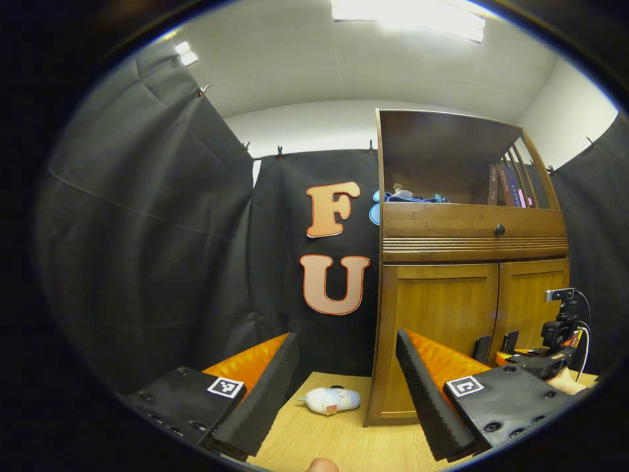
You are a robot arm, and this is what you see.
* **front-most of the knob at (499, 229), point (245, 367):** Point (245, 367)
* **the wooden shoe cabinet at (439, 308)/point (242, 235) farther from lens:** Point (242, 235)
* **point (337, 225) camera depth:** 0.988 m
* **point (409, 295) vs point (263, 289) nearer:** Point (409, 295)
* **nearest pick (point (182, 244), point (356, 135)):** Point (182, 244)
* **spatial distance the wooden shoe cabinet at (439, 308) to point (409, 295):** 0.076 m
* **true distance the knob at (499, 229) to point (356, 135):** 2.084 m
